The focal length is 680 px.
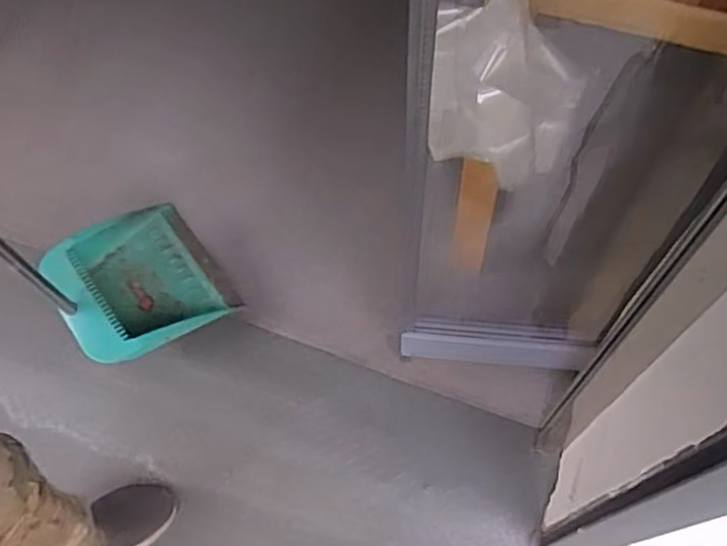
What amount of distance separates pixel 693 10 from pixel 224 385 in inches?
36.87

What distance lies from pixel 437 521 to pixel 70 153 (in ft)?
4.797

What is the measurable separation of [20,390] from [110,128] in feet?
2.908

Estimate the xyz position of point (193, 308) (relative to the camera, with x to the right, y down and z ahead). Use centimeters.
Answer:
(-31.9, 6.9, 127.2)

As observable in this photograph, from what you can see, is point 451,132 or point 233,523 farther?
point 233,523

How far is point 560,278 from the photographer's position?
1.230 metres

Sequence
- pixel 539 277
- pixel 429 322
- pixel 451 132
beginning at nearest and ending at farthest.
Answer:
pixel 451 132
pixel 429 322
pixel 539 277

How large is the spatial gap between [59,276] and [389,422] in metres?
0.637

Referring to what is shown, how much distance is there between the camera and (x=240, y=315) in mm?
1314

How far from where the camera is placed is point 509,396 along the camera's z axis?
1211 millimetres

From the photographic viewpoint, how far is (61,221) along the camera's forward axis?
6.152 ft

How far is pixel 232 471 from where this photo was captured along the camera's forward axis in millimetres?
1206

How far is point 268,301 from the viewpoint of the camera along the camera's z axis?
1.316m

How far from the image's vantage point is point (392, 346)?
127.8 cm

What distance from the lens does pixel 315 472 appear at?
1194 mm

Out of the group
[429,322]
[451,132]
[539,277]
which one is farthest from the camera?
[539,277]

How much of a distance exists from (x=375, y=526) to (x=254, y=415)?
292 mm

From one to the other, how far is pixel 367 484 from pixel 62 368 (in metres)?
0.626

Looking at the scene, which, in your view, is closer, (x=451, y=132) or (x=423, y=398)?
(x=451, y=132)

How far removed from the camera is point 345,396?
1.232 meters

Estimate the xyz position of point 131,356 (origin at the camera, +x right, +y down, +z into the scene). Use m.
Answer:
(-0.395, 0.143, 1.146)

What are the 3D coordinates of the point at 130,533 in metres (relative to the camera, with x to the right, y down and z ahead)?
(-0.398, 0.446, 1.142)
